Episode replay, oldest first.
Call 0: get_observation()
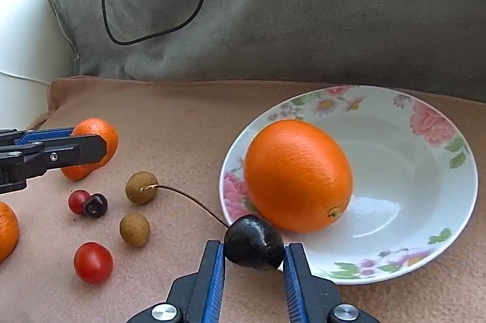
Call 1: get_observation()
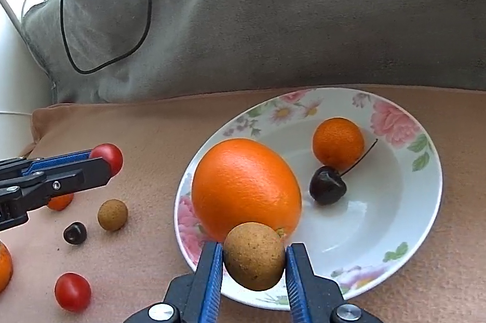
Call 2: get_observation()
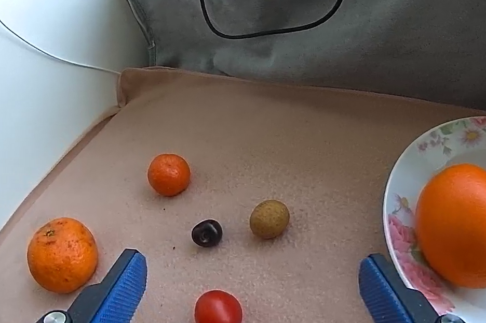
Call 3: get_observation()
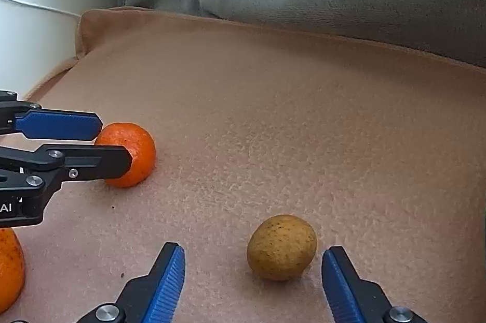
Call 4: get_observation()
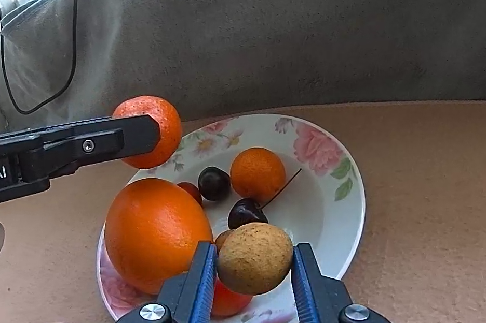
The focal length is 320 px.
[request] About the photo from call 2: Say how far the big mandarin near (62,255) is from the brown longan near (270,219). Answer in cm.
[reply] ~17.8 centimeters
